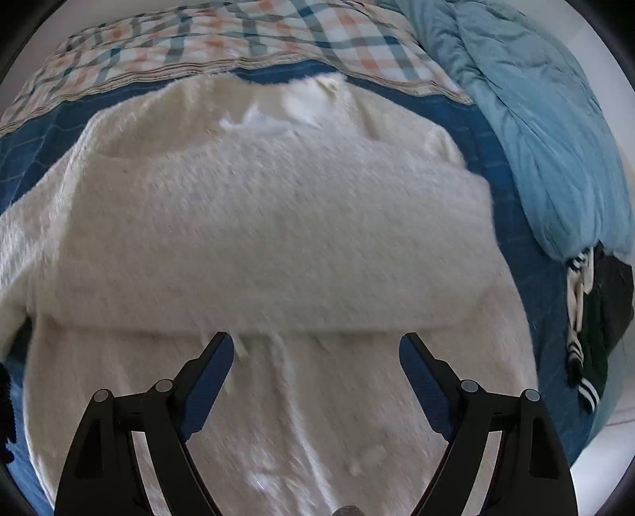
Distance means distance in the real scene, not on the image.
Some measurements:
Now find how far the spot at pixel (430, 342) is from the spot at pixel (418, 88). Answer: Around 17.9 inches, point to point.
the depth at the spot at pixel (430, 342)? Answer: Roughly 7.3 inches from the viewpoint.
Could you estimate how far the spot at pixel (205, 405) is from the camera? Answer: 2.9 inches.
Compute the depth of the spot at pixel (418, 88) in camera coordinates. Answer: That's 13.6 inches.
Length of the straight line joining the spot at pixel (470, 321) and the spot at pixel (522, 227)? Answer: Roughly 9.3 inches.
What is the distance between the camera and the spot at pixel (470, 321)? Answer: I'd estimate 7.9 inches.
